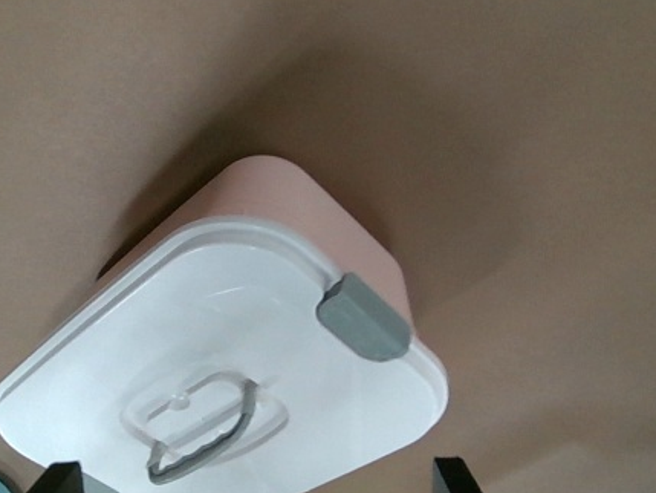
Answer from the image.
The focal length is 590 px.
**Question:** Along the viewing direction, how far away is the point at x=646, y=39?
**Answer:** 16.1 in.

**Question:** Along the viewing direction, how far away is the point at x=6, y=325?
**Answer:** 23.9 in.

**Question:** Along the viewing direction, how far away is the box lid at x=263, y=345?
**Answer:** 15.1 in.

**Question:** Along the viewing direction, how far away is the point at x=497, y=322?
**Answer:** 22.5 in.

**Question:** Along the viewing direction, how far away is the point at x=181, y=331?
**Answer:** 15.0 in.

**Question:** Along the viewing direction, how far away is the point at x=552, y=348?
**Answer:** 23.2 in.

